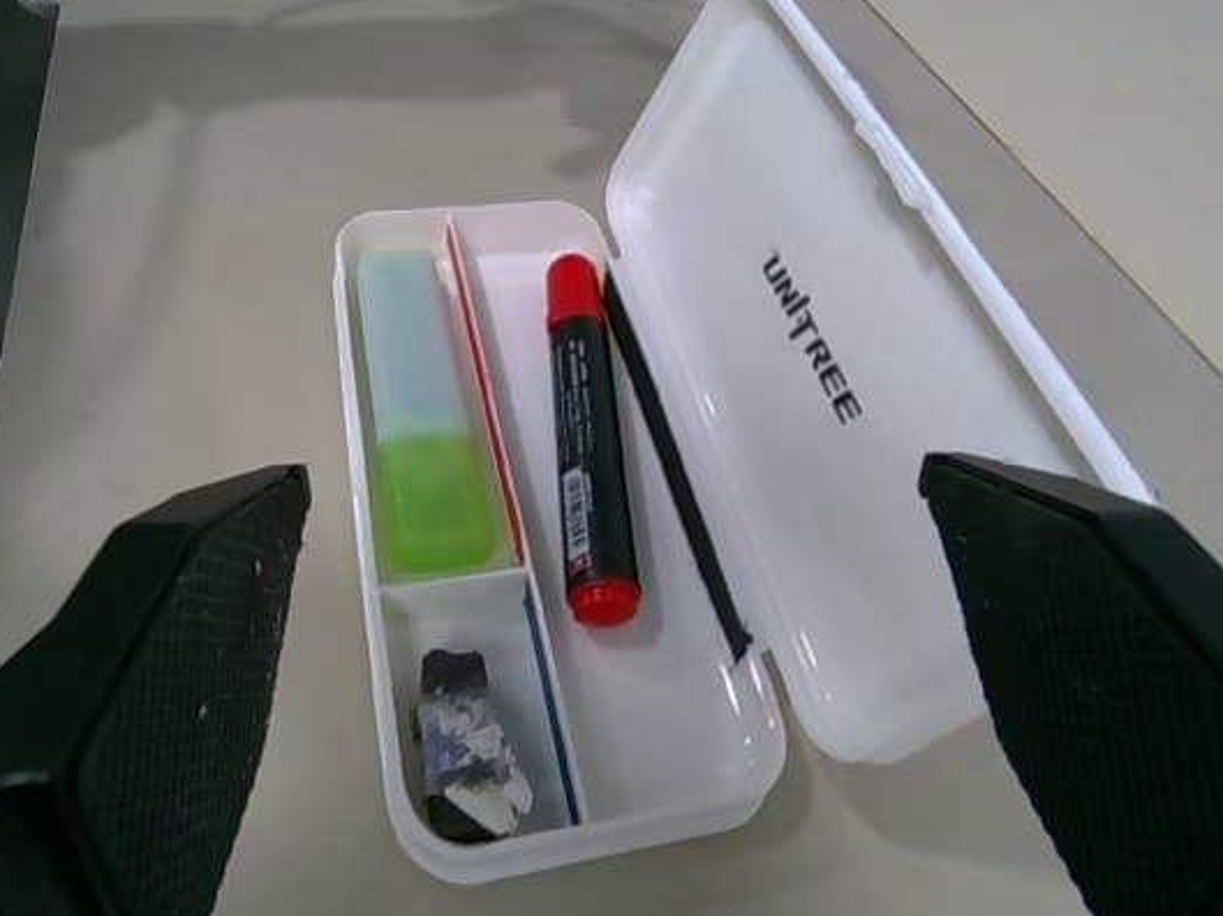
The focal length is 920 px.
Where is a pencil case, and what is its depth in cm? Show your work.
Location: (838, 350)
Edges: (370, 655), (987, 264)
Apparent size = sqrt((987 - 370)^2 + (655 - 264)^2) = 730 px
True size ≈ 16.0 cm
Depth = focal length * true size / apparent size = 920 * 16.0 / 730 = 20.2 cm
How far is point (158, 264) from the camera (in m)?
0.30
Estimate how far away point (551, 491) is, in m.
0.26
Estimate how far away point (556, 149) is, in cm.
36.0
